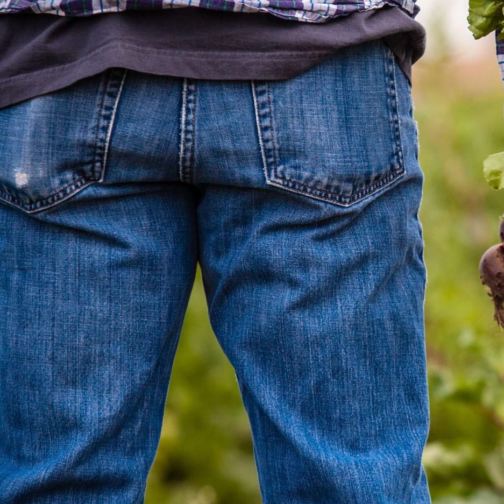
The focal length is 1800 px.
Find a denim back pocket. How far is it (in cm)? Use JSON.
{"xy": [333, 126], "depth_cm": 187.8}
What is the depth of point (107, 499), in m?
1.87
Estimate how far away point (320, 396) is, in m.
1.88
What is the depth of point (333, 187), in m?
1.87
